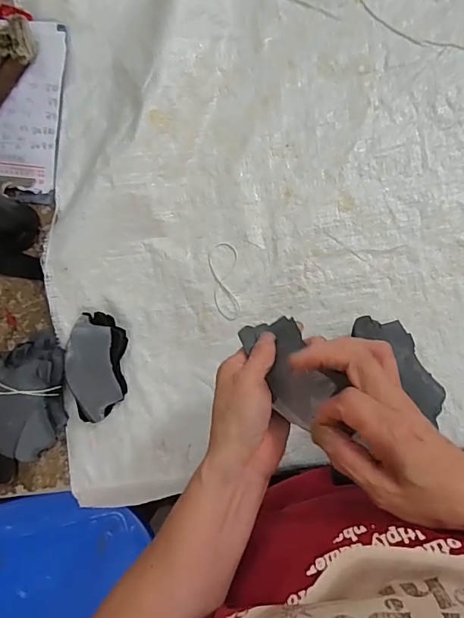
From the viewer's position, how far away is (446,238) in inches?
19.20

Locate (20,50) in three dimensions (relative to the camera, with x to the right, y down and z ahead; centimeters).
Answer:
(-25.4, -31.1, 51.4)

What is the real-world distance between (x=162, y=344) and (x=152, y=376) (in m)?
0.040

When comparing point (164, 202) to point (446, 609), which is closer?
point (446, 609)

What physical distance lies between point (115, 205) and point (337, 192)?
266mm

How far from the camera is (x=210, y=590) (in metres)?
0.281

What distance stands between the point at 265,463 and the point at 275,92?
1.412 ft

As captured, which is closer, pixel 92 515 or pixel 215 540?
pixel 215 540

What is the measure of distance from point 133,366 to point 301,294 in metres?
0.224

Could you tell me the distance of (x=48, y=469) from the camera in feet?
1.768

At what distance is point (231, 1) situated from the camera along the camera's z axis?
1.712ft

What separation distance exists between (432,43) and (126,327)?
495mm

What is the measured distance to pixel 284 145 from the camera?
518mm

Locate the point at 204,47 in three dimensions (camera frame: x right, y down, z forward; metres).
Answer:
(-0.033, -0.316, 0.516)

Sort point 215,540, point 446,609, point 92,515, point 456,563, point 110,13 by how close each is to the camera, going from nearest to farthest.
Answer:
point 446,609 → point 456,563 → point 215,540 → point 110,13 → point 92,515

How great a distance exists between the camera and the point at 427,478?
0.245 metres

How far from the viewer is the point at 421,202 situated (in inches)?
19.42

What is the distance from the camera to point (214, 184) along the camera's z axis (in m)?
0.527

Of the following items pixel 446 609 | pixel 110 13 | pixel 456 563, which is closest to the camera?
pixel 446 609

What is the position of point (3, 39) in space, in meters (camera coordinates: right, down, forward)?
(-0.274, -0.323, 0.514)

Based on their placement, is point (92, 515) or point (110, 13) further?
point (92, 515)

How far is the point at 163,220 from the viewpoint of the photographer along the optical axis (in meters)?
0.528

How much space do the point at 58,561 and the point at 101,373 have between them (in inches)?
20.77
